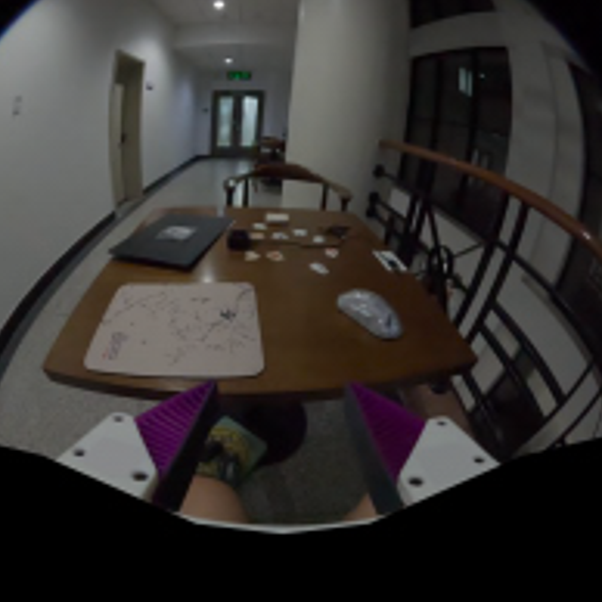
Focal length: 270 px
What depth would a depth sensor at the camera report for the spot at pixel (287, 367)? about 1.2 feet
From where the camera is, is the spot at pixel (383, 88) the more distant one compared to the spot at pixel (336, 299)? yes
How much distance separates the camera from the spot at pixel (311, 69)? about 4.3 feet
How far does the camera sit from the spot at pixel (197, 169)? about 17.4 feet
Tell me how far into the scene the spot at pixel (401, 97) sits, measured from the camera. about 4.8 feet
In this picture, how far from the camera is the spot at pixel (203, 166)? about 18.3 feet
